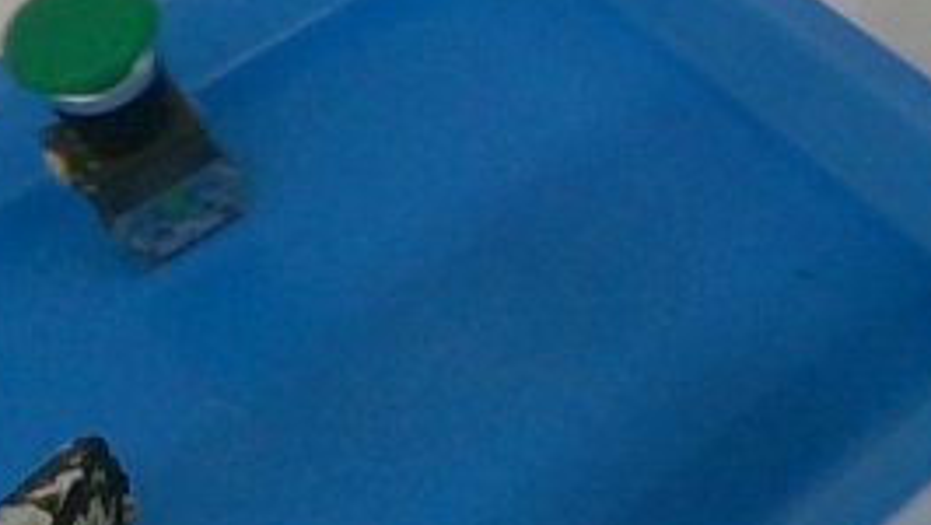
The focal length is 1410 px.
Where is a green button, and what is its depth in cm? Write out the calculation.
Position in the image: (78, 33)
Opposite edges: (5, 35), (155, 35)
Size in the image = 155 - 5 = 150 px
True size ~ 3.6 cm
Distance = focal length * true size / size in the image = 1410 * 3.6 / 150 = 33.8 cm
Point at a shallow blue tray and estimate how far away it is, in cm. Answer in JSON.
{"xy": [575, 341], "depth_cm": 35.8}
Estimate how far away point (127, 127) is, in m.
0.346
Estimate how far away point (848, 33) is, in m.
0.383
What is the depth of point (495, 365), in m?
0.355
